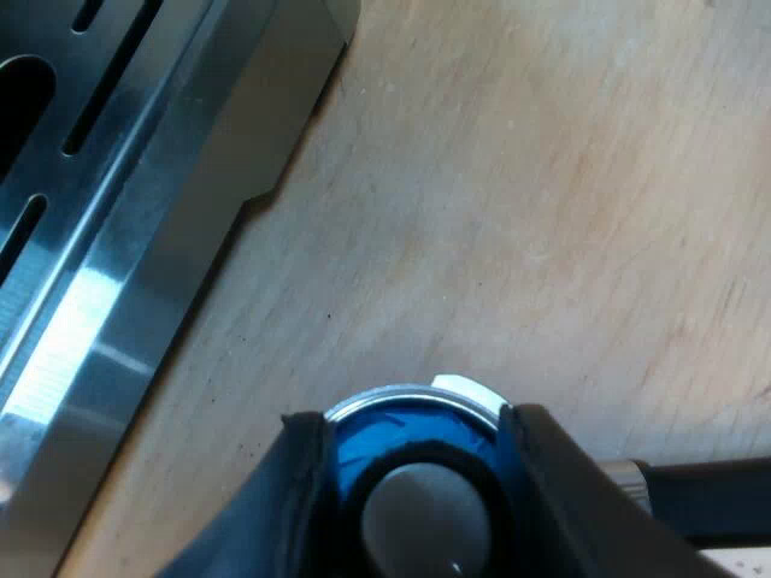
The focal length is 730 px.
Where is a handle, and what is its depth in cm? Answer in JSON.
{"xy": [711, 487], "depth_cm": 18.4}
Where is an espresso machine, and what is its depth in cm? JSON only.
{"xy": [121, 241], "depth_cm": 18.1}
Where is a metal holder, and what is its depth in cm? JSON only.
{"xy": [404, 394], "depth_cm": 16.6}
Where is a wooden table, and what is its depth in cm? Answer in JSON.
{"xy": [542, 217], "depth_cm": 23.4}
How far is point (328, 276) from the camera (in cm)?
23.3
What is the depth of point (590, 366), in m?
0.221
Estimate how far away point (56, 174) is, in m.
0.183
